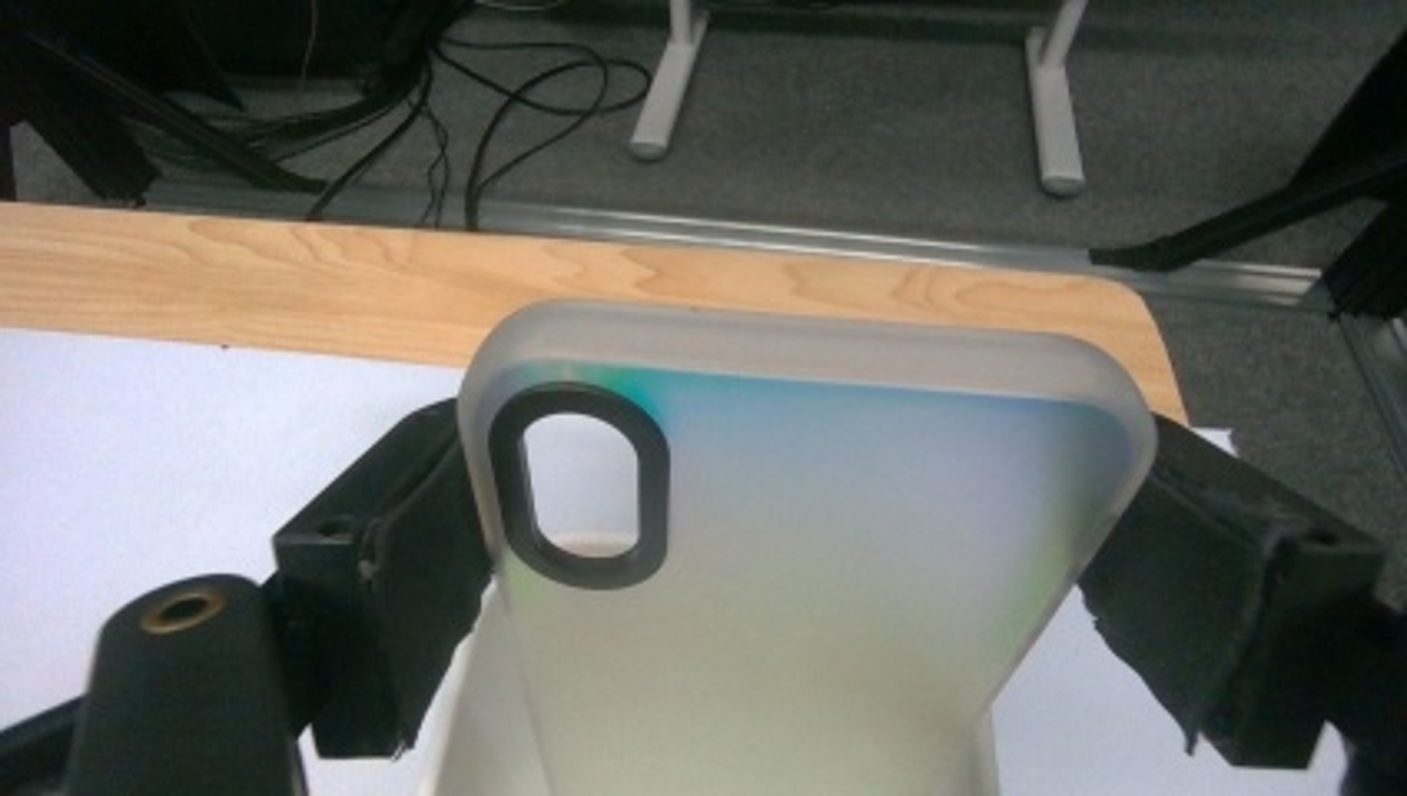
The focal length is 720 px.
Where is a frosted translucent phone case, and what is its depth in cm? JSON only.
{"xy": [907, 462], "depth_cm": 7.1}
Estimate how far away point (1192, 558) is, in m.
0.072
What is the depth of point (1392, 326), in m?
1.123
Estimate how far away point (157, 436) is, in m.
0.281
